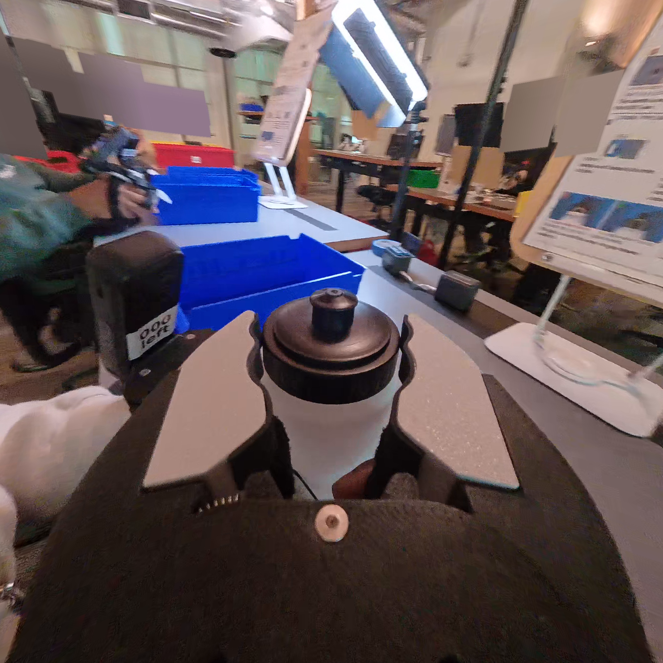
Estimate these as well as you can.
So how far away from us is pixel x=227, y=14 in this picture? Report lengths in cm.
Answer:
About 487.5 cm.
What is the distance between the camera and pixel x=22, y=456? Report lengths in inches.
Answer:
I'd estimate 8.3 in.
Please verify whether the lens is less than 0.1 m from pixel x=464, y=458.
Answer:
yes
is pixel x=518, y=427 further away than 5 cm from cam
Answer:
yes
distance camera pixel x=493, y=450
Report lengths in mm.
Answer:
It's roughly 67 mm from the lens.
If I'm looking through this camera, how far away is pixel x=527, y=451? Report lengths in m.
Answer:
Pixel x=527, y=451 sits about 0.067 m away.
